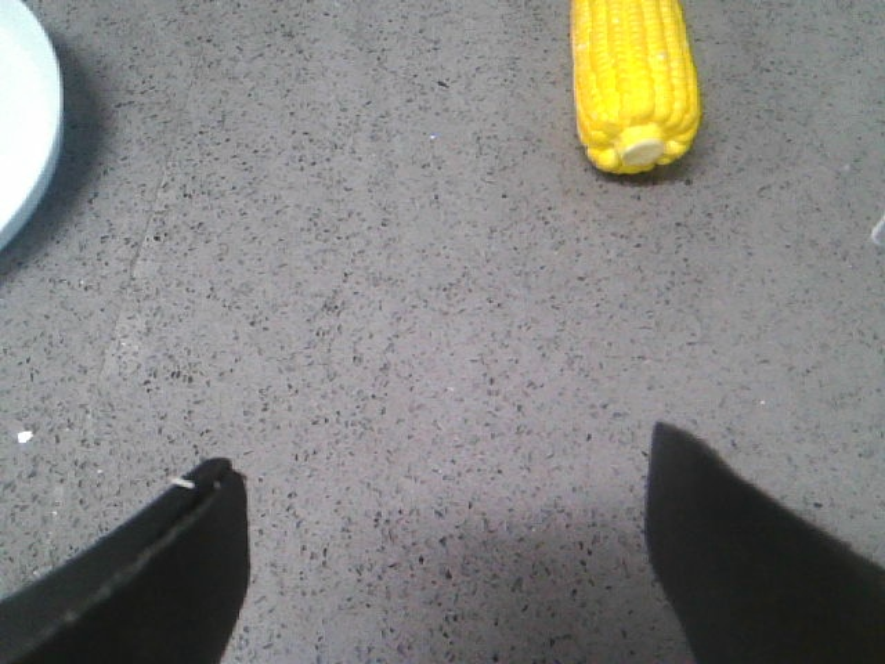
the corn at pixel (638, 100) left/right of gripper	right
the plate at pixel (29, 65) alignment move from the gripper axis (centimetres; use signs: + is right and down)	(-20.2, -6.8)
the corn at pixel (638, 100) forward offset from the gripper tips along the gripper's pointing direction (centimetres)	18.9
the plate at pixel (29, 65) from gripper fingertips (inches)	13.0
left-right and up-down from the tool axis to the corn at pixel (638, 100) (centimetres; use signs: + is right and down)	(7.6, -5.5)
